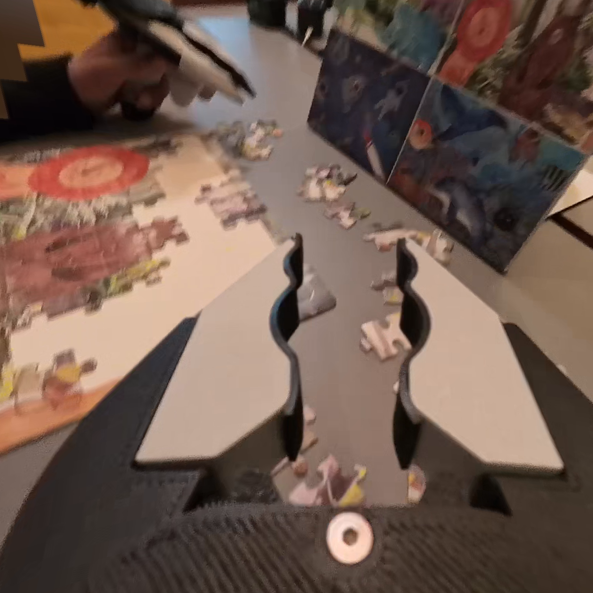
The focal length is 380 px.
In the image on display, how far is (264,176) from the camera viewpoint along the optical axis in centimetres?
39.4

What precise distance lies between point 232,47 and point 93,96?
12.52 inches

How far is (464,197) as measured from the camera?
0.32 m

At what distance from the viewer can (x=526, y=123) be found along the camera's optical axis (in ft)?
0.85

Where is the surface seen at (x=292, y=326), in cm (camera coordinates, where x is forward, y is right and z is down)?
(11.2, 0.0, 0.8)

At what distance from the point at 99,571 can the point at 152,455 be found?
0.02 meters

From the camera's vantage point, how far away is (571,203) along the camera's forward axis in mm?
362

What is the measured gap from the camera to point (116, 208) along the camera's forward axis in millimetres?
359

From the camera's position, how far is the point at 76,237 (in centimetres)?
33.5

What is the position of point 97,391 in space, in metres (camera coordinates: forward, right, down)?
(0.250, -0.114, 0.055)

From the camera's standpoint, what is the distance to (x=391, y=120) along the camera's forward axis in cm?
36.1

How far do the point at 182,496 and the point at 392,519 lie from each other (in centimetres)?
3.2

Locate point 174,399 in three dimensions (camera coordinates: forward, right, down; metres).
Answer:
(0.078, -0.022, 0.019)

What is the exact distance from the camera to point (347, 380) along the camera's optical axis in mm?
249

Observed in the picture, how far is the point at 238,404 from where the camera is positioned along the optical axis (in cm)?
7.6
